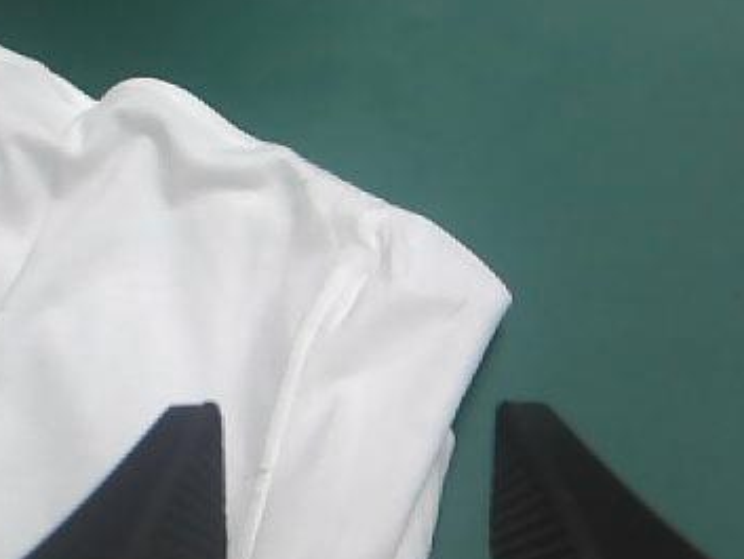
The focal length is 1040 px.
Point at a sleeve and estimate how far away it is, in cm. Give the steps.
Pixel: (395, 336)
Endpoints: (261, 472), (432, 520)
Apparent span = √((432 − 261)² + (520 − 472)²) = 178 px
Real span ≈ 5.7 cm
Distance = focal length × real span ÷ apparent span = 1040 × 5.7 ÷ 178 = 33.3 cm
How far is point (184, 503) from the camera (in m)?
0.098
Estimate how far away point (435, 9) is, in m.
0.469
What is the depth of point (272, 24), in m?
0.465
